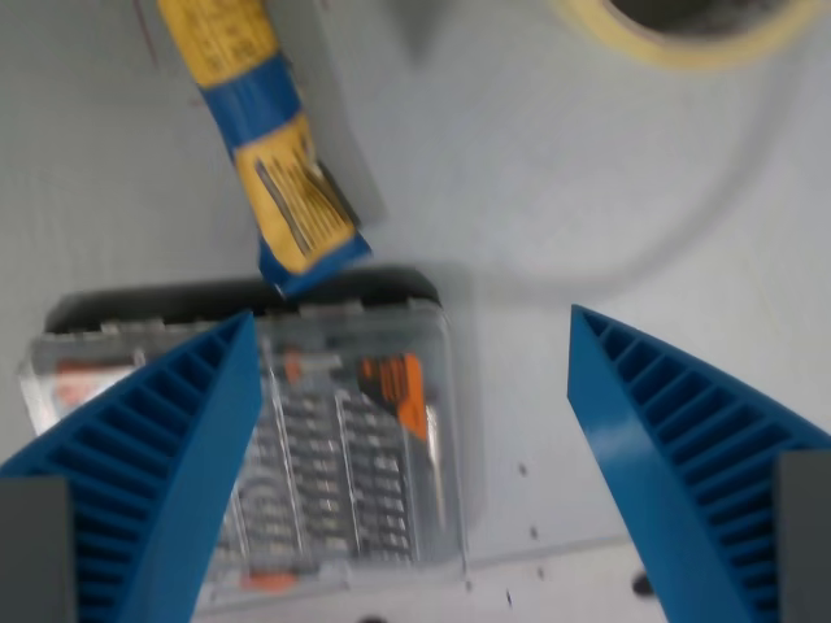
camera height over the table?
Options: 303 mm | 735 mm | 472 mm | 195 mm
303 mm
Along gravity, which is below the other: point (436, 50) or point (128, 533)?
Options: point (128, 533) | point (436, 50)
point (436, 50)
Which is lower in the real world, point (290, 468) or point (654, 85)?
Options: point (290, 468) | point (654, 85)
point (654, 85)
